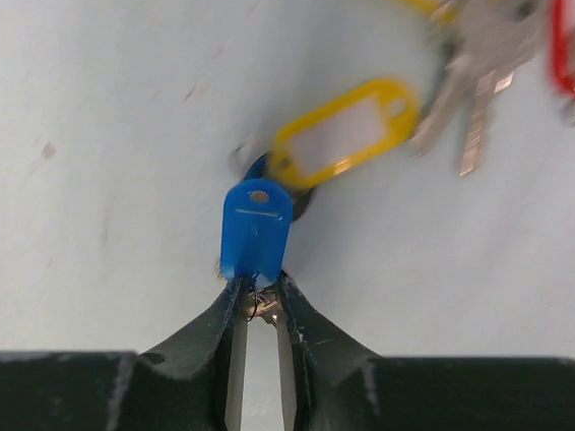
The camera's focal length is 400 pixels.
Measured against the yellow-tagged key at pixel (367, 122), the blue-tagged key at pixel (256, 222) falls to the left in the image.
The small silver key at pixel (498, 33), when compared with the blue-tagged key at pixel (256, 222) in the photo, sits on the right.
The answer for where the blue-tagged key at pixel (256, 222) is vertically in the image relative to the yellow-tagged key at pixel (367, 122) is down.
